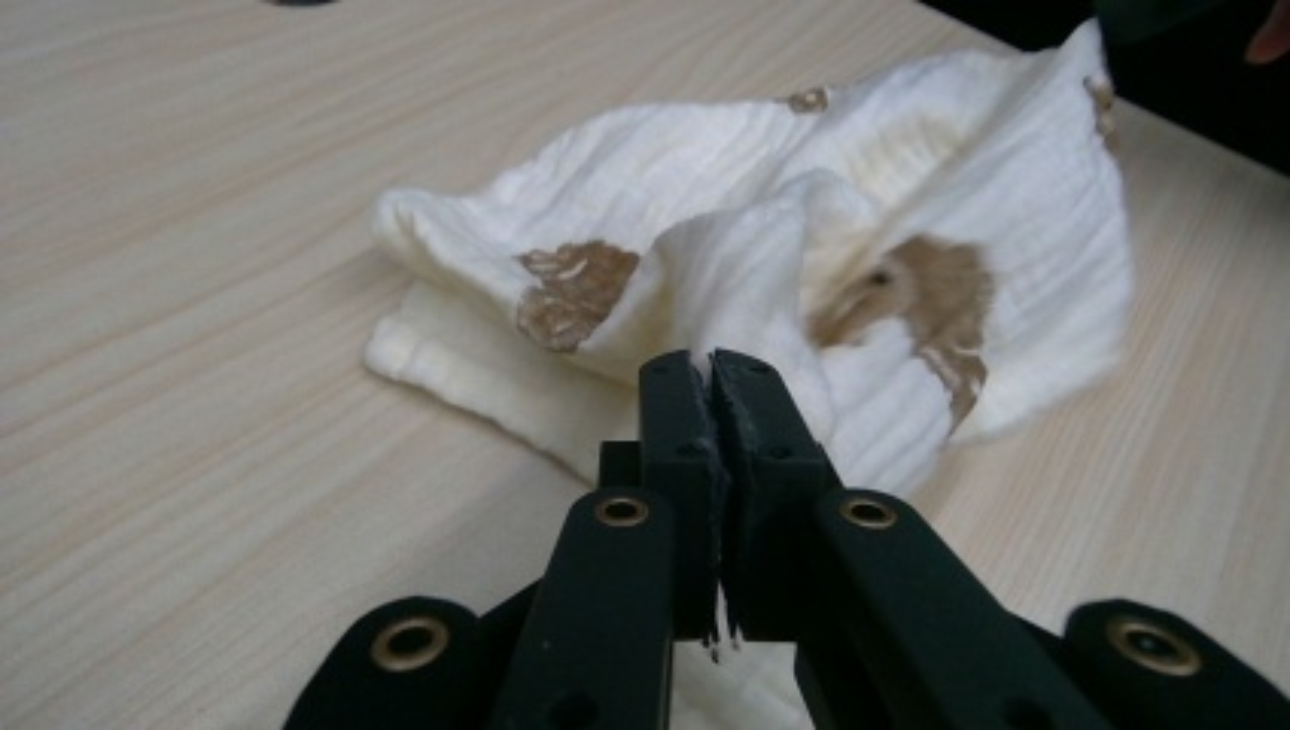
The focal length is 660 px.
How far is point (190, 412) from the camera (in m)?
0.169
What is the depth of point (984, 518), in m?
0.178
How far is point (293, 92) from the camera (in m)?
0.251
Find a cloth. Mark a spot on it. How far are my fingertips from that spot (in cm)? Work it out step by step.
Where the fingertips would meet: at (704, 402), depth ~ 11.2 cm
Cloth: at (862, 232), depth ~ 17.9 cm
Ahead = object depth - fingertip depth = 17.9 - 11.2 = 6.7 cm
Right of the fingertips ~ 5.0 cm
Down from the fingertips ~ -4.2 cm
Straight-line distance = sqrt(ahead**2 + right**2 + down**2) = sqrt(6.7**2 + 5.0**2 + (-4.2)**2) = 9.4 cm
